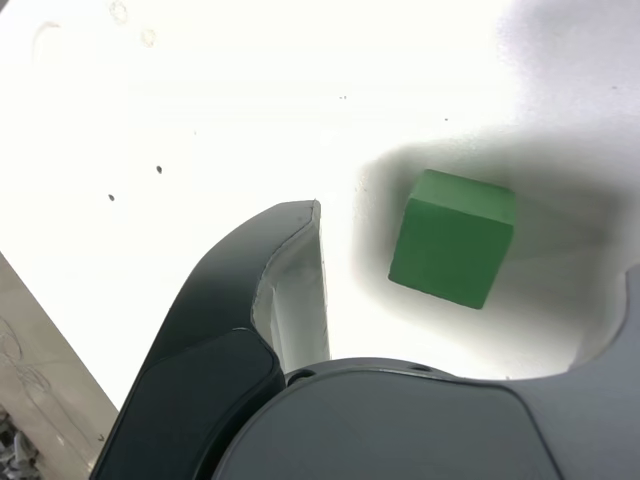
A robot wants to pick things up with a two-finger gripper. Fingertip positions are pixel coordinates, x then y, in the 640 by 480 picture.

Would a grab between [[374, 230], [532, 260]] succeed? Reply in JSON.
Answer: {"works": true}

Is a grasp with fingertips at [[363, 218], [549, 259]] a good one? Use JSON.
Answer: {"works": true}

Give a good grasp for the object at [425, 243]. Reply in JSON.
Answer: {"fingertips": [[388, 206], [527, 245]]}

